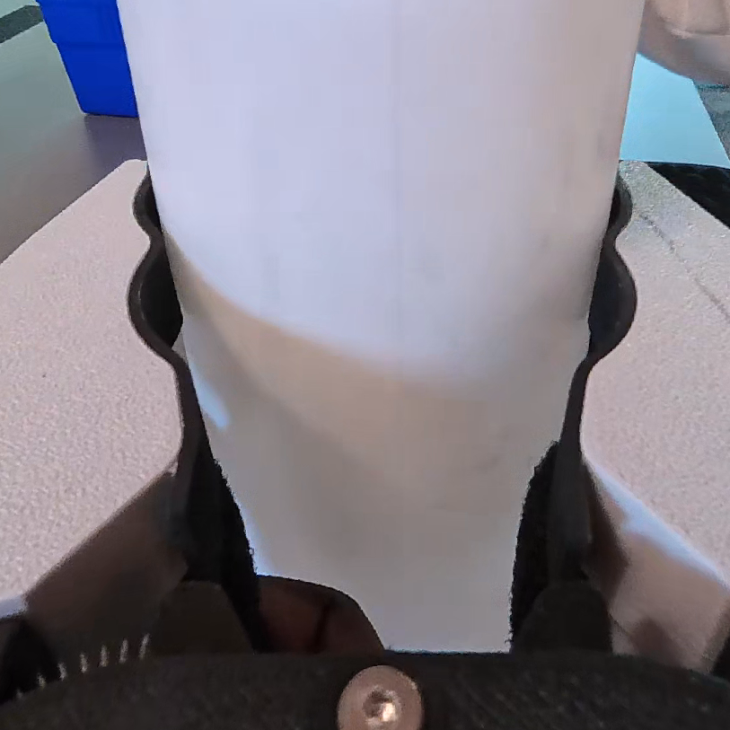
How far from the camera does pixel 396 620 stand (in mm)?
133

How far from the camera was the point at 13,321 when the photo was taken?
91mm

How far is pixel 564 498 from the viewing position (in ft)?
0.26

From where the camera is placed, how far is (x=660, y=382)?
0.08 meters

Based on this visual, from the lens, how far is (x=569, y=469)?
7.8 cm

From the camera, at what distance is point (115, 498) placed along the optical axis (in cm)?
7.3

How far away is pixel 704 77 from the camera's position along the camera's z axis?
1.162 ft

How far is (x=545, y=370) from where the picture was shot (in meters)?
0.10

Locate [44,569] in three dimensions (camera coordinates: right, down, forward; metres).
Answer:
(-0.027, 0.016, 0.068)

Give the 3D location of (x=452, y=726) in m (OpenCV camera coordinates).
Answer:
(0.006, 0.023, 0.055)

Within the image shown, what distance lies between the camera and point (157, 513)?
73 mm
